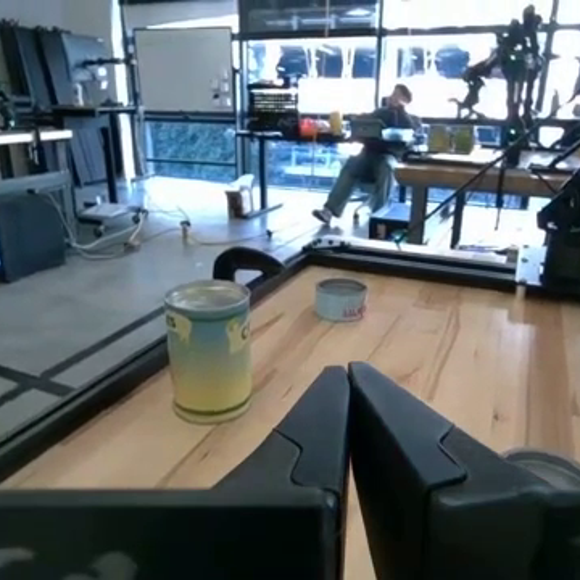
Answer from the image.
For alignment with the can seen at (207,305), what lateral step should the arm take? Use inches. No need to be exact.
left 3 in

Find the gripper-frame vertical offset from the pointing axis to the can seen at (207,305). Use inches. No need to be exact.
down 3 in

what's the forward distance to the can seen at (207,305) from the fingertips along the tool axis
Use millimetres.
272 mm

